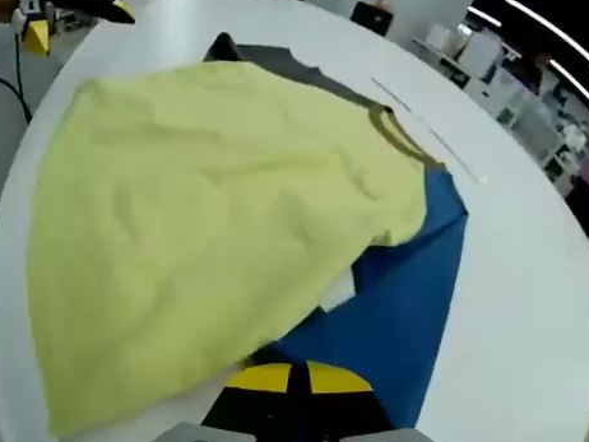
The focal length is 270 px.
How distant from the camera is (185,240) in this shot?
0.16 metres

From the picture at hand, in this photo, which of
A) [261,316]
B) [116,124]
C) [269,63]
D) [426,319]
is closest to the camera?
[261,316]

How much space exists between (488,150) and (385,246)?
46.0 centimetres

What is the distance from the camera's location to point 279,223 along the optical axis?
18.3 centimetres

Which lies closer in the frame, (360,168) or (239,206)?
(239,206)

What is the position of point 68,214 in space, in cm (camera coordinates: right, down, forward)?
(-16.2, -0.7, 14.4)

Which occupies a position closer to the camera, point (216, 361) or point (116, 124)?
point (216, 361)

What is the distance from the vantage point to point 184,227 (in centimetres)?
16.5

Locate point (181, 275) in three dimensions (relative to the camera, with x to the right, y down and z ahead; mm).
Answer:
(-65, 31, 145)

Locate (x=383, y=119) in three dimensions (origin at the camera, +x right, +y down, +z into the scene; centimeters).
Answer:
(12.0, -14.0, 33.7)

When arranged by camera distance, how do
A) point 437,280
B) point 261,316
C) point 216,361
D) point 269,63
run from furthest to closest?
point 269,63, point 437,280, point 261,316, point 216,361

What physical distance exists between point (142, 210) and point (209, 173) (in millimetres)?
59

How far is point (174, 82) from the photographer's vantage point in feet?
0.91

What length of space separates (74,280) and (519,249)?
0.47 metres

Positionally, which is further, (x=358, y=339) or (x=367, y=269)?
(x=367, y=269)

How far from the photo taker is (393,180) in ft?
0.83

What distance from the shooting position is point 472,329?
179 millimetres

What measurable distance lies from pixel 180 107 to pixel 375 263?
236 millimetres

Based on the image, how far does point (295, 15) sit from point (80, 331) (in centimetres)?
106.4

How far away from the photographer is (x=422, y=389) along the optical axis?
5.19 inches

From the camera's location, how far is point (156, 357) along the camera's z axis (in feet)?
0.37

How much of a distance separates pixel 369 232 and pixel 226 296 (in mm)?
99

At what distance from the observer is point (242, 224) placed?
17.7cm
